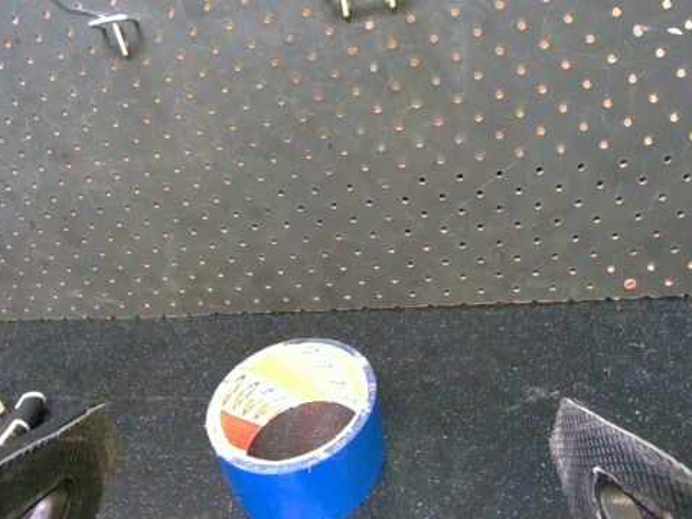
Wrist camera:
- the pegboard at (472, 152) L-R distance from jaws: 9 cm to the right.
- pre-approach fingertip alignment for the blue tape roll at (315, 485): 1 cm to the left, 11 cm down.
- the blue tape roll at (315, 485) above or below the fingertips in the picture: Below.
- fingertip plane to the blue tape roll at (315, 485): 7 cm.
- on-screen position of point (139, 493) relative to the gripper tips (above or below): Below.
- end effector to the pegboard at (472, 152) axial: 24 cm.
